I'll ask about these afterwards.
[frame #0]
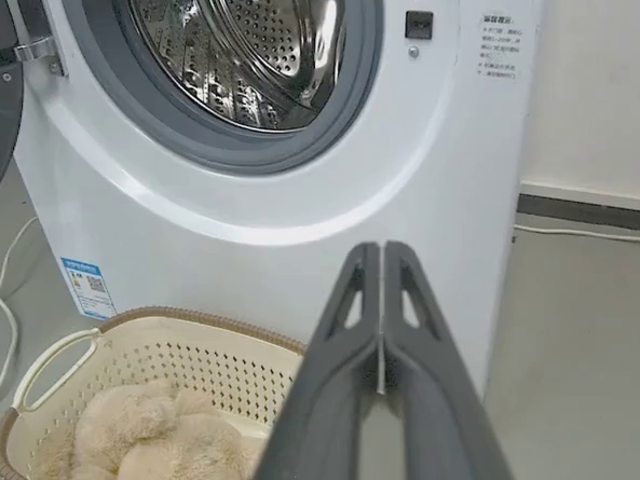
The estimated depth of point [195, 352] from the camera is 67 centimeters.
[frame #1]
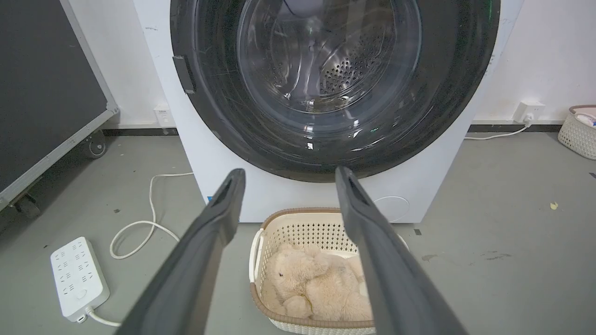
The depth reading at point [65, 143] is 82 centimeters.
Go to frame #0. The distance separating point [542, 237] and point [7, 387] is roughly 91 centimeters.
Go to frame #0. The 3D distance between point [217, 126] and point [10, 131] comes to 22 centimeters.
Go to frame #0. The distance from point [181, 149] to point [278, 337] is 24 centimeters.
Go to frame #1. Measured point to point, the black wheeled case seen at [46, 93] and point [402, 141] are 114 centimeters apart.
